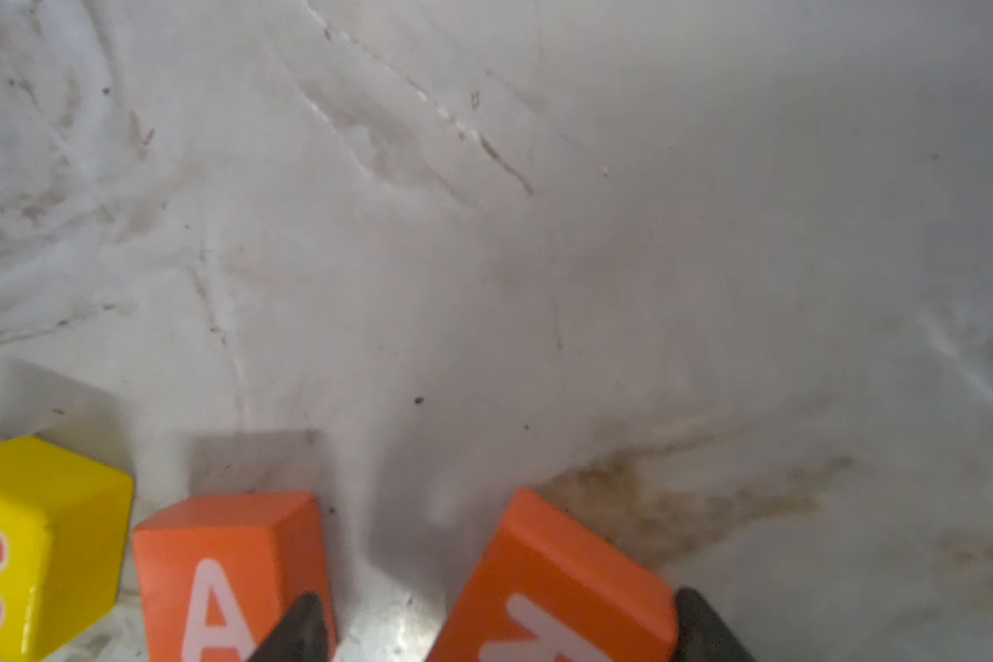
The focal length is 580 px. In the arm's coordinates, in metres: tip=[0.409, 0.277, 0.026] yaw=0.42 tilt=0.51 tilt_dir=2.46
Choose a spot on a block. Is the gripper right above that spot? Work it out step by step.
Block: at (220, 602)
Going straight down, the gripper lands at: (501, 623)
Gap right in the picture: about -0.047 m
Gap up in the picture: about 0.001 m
Picture right, in the arm's axes = (cos(yaw), sin(yaw)) = (cos(0.42), sin(0.42)) = (0.913, 0.408)
Picture up, in the arm's axes = (-sin(yaw), cos(yaw)) = (-0.408, 0.913)
Move = gap right * picture right + gap up * picture up = -0.047 * (0.913, 0.408) + 0.001 * (-0.408, 0.913) = (-0.043, -0.018) m
Goal = tip + move = (0.409, 0.277) + (-0.043, -0.018) = (0.366, 0.259) m
Distance to move = sqrt((-0.043)^2 + (-0.018)^2) = 0.047 m
Lined up (within 0.02 m)? 0.047 >= 0.02, so no
